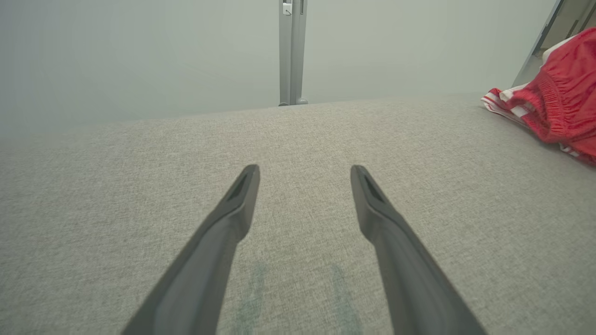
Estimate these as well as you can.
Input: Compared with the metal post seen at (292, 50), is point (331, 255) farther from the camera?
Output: Nope.
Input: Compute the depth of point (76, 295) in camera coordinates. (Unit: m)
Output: That's 0.115 m.
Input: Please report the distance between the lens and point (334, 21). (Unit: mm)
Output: Roughly 569 mm from the viewpoint.
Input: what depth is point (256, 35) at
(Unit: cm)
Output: That's 53.4 cm.
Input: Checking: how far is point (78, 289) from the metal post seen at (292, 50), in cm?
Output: I'd say 59.6 cm.
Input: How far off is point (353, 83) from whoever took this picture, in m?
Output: Close to 0.693 m.
